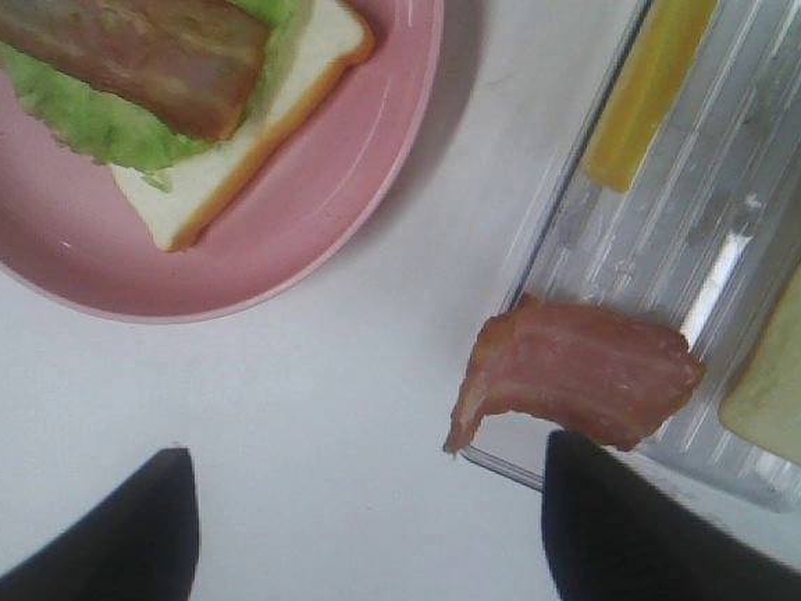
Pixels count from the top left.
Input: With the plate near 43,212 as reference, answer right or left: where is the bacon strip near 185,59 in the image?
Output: right
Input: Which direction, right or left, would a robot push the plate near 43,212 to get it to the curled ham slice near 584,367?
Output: right
